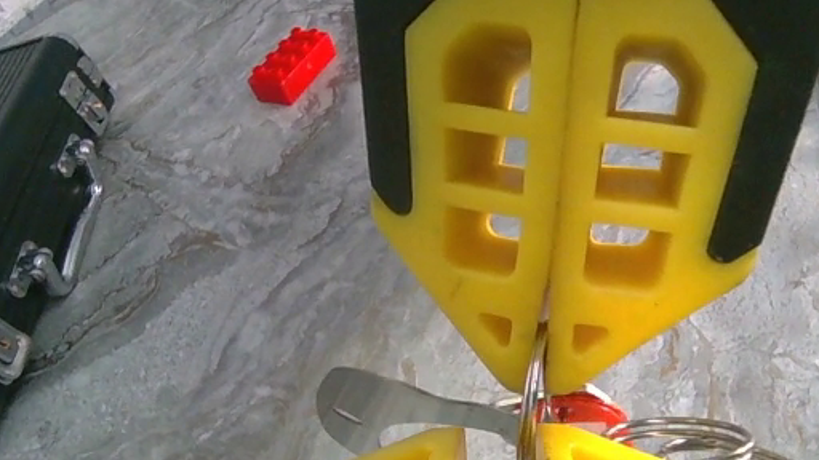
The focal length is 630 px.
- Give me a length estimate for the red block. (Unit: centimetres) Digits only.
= 6.9
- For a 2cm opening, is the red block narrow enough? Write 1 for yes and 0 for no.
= 0
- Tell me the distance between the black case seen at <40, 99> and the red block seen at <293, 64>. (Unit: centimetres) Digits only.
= 15.8
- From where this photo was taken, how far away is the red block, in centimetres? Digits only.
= 44.7
